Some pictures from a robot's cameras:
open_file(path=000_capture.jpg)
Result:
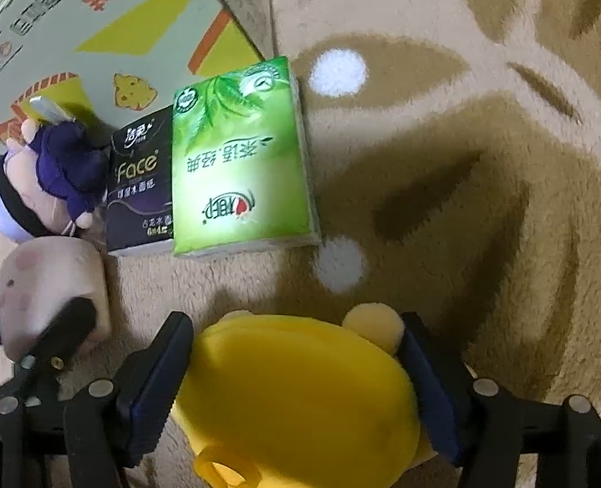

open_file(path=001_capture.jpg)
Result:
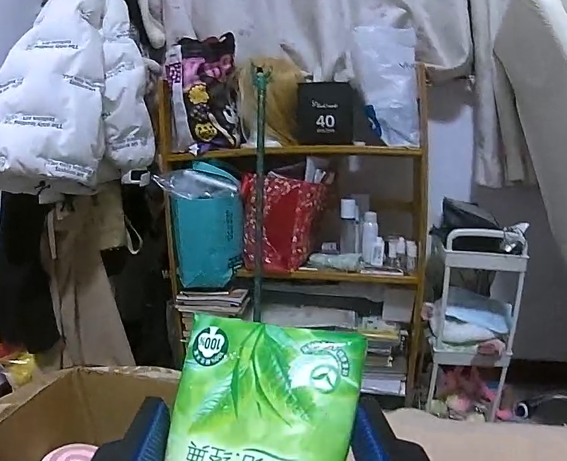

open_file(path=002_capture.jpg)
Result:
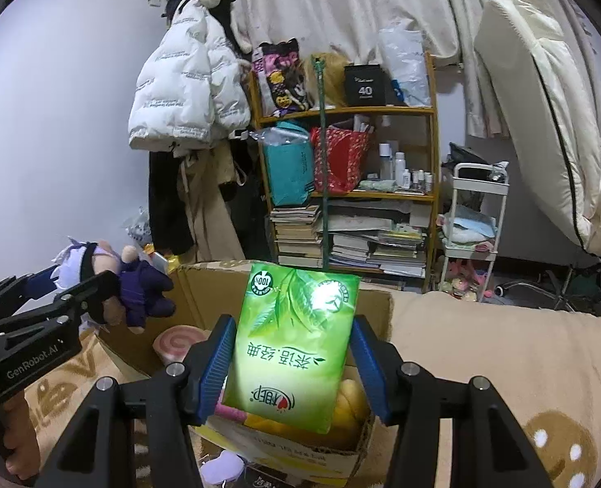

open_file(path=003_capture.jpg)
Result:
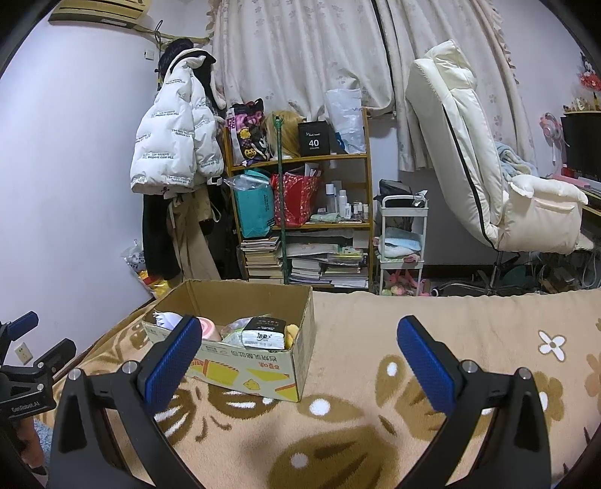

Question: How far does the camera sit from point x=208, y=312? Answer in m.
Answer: Approx. 0.427 metres.

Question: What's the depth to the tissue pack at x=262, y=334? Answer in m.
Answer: Approx. 0.235 metres.

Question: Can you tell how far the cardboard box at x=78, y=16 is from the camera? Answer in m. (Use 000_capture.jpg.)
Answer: Approx. 0.091 metres.

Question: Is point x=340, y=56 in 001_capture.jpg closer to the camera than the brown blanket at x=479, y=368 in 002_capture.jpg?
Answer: No.

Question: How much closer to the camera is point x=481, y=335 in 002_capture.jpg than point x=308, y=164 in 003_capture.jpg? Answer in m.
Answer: 0.762 metres.

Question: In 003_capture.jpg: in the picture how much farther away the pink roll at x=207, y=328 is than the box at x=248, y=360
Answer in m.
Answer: Approx. 0.099 metres.

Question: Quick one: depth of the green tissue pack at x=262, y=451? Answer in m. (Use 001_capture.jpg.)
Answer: Approx. 0.094 metres.

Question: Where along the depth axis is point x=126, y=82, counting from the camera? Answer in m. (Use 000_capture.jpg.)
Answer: Approx. 0.136 metres.

